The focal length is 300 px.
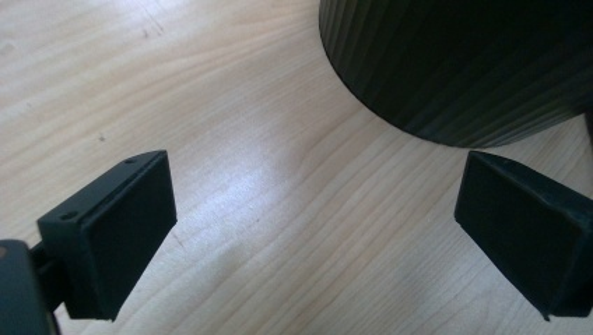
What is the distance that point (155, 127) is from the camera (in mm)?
185

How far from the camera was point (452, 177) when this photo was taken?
0.194 meters

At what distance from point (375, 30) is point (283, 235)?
0.121 metres

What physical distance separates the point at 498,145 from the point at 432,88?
0.079 meters

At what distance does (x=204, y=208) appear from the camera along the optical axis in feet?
0.563

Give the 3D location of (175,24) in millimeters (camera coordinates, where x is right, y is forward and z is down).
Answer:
(-86, 214, -102)

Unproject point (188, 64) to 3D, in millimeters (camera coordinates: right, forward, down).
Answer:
(-73, 203, -69)

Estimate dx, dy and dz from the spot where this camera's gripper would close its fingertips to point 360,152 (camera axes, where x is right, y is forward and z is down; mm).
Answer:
(31, 82, -11)

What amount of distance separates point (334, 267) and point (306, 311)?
0.090 ft

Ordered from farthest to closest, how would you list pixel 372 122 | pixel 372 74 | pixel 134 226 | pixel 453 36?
pixel 372 122
pixel 372 74
pixel 453 36
pixel 134 226

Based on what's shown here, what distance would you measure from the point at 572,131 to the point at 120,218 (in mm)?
282

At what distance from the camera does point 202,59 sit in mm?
206

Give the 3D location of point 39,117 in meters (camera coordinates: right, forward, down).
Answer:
(-0.154, 0.180, -0.030)

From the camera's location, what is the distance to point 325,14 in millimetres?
204

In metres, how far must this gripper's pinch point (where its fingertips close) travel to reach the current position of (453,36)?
0.083

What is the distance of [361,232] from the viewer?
0.176m

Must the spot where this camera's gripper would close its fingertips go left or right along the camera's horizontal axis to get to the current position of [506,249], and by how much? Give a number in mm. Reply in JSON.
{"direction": "right", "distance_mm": 42}

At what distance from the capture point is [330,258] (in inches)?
6.65

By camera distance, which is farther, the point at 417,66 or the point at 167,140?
the point at 167,140

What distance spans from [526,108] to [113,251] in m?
0.178

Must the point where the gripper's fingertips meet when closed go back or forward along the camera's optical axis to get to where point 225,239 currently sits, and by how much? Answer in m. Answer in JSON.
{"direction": "forward", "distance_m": 0.055}

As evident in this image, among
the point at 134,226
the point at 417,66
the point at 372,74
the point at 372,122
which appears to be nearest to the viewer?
the point at 134,226

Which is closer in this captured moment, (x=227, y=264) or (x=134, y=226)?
(x=134, y=226)

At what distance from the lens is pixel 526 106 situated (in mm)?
145

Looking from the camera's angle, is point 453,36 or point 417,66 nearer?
point 453,36

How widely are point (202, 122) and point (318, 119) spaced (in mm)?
74

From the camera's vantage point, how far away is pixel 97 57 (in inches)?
7.81
